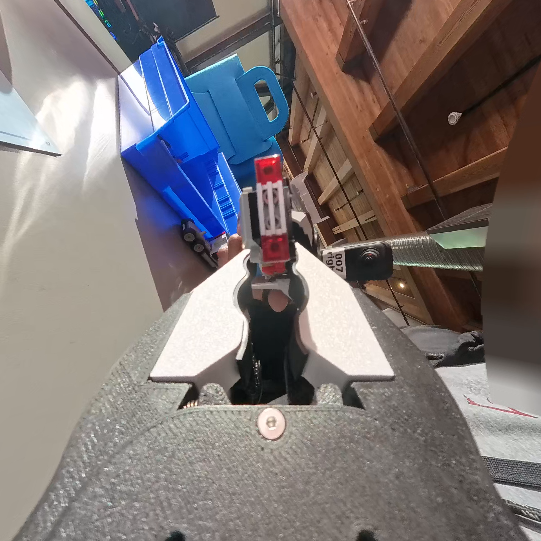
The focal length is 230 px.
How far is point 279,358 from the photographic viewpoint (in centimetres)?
29.5

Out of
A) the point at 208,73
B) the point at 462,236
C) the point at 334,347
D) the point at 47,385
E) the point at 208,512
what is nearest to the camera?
the point at 208,512

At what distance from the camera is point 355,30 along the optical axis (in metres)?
3.001

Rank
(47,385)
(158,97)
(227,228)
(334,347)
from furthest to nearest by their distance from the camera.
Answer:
1. (227,228)
2. (158,97)
3. (47,385)
4. (334,347)

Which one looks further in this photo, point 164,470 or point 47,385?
point 47,385

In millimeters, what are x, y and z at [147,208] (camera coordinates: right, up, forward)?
(-148, 75, 273)

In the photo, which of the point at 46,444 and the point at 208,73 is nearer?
the point at 46,444

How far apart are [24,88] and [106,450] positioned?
261 mm

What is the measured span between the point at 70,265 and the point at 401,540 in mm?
180

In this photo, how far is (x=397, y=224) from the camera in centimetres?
378.1

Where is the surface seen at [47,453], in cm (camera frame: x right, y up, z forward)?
(-8.8, -7.2, 8.9)

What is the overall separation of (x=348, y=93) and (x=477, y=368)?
15.206 ft

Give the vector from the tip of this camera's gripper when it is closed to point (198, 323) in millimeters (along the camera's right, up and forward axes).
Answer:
(-26, -35, -72)

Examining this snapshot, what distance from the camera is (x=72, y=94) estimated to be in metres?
0.233

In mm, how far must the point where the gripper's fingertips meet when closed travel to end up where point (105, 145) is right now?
236

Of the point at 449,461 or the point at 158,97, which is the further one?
the point at 158,97

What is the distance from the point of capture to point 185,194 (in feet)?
1.066

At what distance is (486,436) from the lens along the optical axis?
18.1 cm

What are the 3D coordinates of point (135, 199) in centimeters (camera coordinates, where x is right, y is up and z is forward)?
(-15.1, 8.0, 25.5)

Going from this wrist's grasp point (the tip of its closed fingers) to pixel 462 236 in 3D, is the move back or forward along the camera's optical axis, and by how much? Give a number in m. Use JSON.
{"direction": "forward", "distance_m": 1.805}

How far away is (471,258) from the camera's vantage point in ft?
6.811

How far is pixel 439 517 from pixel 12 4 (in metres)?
0.423

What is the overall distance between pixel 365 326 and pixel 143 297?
176mm

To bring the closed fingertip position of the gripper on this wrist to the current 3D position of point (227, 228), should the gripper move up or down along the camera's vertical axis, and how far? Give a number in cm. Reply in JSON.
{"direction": "up", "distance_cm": 6.4}

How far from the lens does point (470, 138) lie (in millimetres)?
2539

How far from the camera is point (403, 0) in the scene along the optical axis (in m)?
2.529

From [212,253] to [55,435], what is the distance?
29.2 cm
